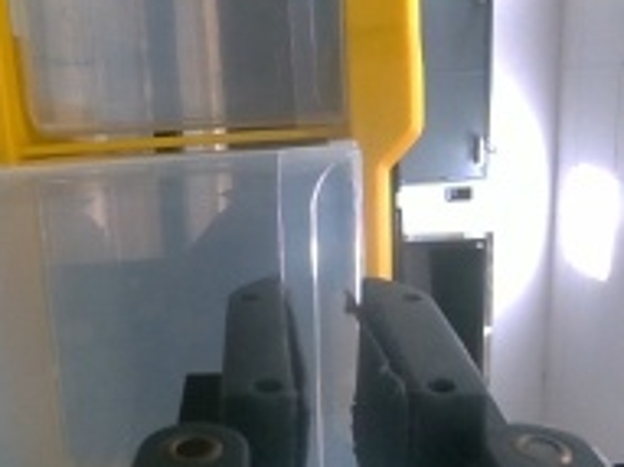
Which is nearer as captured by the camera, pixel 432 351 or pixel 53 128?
pixel 432 351

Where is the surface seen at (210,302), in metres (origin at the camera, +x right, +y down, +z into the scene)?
(-0.019, 0.013, 0.133)

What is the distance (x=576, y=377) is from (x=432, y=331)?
13.178 feet

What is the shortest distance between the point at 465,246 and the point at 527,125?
0.77 meters

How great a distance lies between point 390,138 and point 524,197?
4.25 metres

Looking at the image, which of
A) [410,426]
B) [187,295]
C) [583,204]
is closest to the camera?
[410,426]

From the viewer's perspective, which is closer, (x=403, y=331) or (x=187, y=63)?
(x=403, y=331)

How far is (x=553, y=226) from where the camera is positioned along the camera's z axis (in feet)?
13.92

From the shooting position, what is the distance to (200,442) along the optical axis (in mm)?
73

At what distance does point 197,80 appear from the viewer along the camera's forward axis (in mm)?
175

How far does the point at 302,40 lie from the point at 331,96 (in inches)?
0.56

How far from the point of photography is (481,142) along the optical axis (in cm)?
417.5

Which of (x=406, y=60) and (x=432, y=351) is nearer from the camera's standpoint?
(x=432, y=351)

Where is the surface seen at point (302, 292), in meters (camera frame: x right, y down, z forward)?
(-0.002, 0.010, 0.114)

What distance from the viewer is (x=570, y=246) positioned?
156.13 inches

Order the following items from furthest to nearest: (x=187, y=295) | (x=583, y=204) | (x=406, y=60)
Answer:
(x=583, y=204) > (x=406, y=60) > (x=187, y=295)

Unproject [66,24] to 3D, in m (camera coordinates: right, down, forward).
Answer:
(-0.061, -0.052, 0.176)

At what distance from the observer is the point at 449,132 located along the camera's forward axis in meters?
4.17

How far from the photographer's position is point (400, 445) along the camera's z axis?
0.08m

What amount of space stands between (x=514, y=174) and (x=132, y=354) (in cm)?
428.4

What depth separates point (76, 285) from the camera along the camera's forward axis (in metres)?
0.14

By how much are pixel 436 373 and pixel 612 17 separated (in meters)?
4.13

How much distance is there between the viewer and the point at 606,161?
12.332 feet
